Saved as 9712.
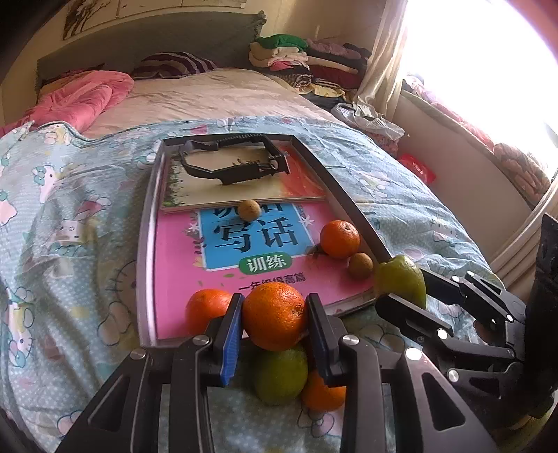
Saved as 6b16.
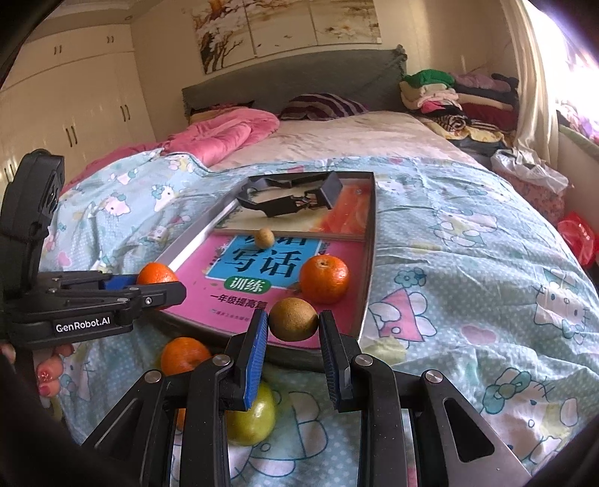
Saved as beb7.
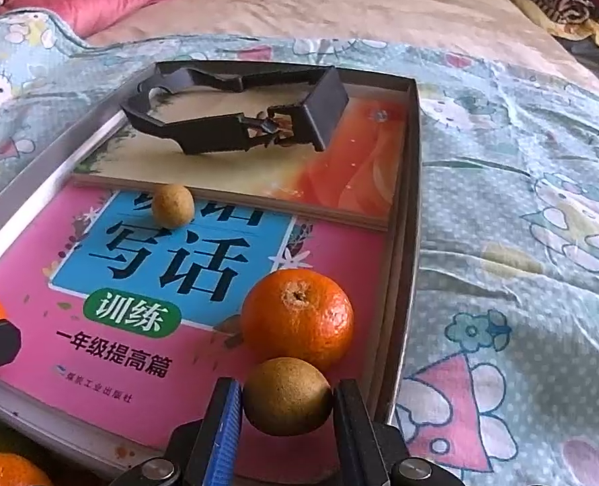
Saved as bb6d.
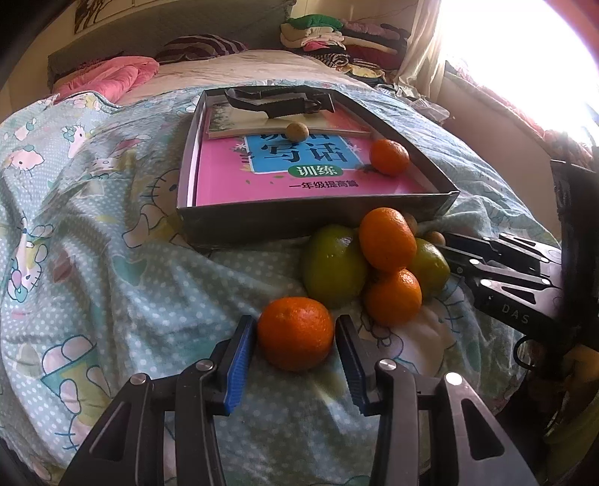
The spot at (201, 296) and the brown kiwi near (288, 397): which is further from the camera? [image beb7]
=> spot at (201, 296)
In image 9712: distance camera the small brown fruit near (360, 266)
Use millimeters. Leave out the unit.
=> 195
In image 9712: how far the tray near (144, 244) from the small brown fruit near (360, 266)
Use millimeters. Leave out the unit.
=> 200
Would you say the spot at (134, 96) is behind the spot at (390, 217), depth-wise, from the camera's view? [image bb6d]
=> Yes.
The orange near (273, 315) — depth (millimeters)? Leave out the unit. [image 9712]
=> 101
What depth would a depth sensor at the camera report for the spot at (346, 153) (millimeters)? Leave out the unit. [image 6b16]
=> 564
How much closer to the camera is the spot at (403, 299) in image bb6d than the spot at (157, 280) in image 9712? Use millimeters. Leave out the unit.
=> 45
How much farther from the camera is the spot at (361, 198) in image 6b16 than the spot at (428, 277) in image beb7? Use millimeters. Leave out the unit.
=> 117
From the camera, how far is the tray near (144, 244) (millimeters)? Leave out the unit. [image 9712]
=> 163
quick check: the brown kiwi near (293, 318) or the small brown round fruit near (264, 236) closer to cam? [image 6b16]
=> brown kiwi
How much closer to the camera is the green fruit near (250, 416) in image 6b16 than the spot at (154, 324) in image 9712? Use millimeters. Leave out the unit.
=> 28
